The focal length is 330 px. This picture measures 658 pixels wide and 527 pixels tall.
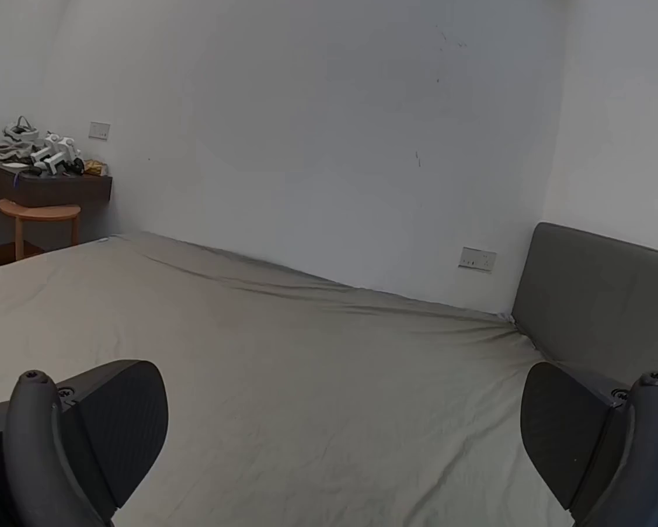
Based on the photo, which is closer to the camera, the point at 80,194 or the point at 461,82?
the point at 461,82

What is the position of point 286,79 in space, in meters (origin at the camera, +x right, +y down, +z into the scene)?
(-0.206, -0.846, 1.372)

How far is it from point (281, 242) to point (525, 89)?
4.606 ft

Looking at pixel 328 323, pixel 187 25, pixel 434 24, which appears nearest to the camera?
pixel 328 323

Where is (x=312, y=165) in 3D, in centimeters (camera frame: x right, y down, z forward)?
(-7.9, -44.4, 145.5)

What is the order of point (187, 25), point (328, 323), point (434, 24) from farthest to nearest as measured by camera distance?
point (187, 25) → point (434, 24) → point (328, 323)

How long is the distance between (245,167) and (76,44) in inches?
62.16

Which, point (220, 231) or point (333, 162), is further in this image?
point (220, 231)

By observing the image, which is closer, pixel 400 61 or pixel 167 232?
pixel 400 61

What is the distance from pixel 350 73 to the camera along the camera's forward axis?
4.379 feet

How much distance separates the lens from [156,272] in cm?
118.3

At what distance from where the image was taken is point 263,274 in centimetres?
143.9

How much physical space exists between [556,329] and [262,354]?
1.04m

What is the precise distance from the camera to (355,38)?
1.29 meters

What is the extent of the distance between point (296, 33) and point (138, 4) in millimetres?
1074

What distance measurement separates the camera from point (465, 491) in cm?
49.9

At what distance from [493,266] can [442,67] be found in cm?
97.7

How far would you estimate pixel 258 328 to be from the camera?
100.2 cm

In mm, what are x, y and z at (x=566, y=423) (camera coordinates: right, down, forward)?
(61, 45, 67)

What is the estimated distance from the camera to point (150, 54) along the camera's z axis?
55.23 inches

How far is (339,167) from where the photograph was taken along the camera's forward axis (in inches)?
56.83

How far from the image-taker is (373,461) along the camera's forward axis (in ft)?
1.87

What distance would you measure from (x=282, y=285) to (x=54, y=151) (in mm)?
1393
